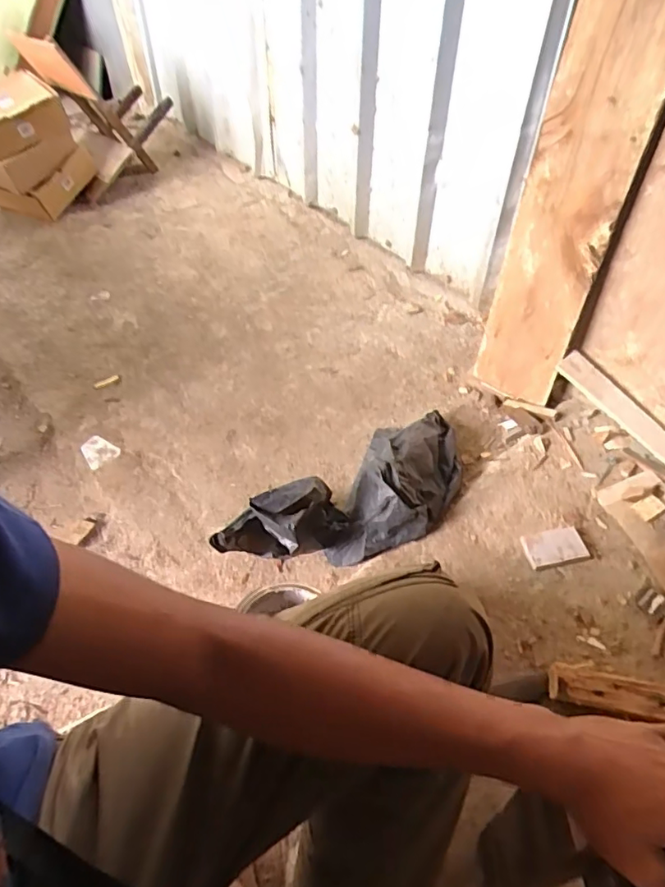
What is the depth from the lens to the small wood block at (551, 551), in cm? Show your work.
Edge pixels: (525, 555), (584, 541)
Actual span across the view ≈ 10.4 cm
Span in the image = √((584 - 525)² + (555 - 541)²) = 61 px
Focal length ≈ 550 px
Distance from the camera = focal length × actual span / span in the image = 550 × 10.4 / 61 = 93.8 cm
